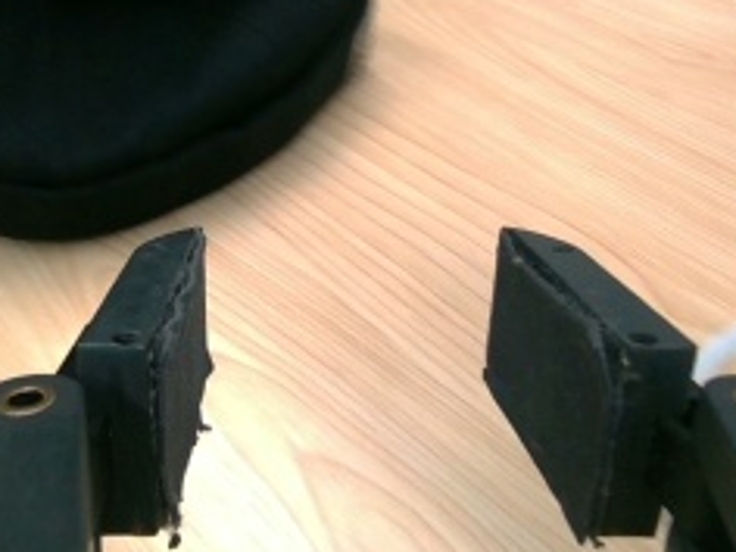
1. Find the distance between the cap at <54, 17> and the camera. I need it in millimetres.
240
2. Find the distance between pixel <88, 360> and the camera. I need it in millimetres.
69
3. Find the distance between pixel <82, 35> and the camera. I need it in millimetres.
242
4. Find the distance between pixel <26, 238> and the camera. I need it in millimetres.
233
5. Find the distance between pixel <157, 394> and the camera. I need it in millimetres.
72
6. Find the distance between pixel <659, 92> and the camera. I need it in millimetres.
310
